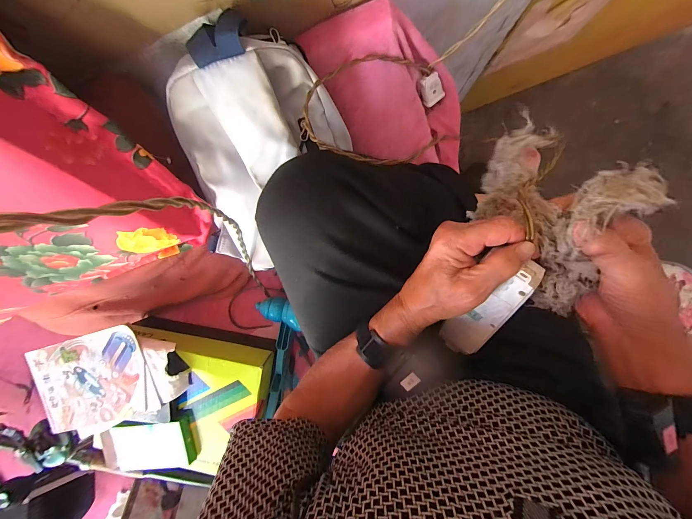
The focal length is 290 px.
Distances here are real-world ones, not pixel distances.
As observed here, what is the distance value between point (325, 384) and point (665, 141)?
5.107 ft

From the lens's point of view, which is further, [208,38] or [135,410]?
[135,410]

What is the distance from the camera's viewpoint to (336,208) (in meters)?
0.309

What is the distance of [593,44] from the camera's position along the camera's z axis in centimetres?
97.5

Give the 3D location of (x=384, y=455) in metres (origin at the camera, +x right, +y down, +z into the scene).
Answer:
(0.035, 0.174, 0.262)

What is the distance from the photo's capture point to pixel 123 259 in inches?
16.05

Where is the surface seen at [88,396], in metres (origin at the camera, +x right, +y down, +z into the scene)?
(-0.402, 0.214, 0.458)

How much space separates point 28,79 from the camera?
0.244 m

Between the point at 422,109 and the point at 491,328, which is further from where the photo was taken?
the point at 422,109

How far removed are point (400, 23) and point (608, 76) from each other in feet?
3.729

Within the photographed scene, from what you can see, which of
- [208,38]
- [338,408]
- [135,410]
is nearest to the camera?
[208,38]

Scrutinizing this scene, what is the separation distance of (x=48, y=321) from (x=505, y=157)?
0.813 meters

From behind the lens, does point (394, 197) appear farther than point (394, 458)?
Yes

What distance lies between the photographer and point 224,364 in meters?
0.459

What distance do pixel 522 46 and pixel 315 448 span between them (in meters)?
0.886

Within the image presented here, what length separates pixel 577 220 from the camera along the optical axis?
24.4 cm

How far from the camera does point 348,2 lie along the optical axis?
35.6 centimetres

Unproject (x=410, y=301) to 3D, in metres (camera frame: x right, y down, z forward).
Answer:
(0.067, 0.043, 0.303)

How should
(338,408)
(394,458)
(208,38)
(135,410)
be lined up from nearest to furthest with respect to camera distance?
(394,458), (208,38), (338,408), (135,410)

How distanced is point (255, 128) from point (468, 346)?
370 millimetres

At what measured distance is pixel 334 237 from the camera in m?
0.313

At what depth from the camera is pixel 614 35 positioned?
0.931 meters

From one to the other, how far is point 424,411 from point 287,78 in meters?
0.401
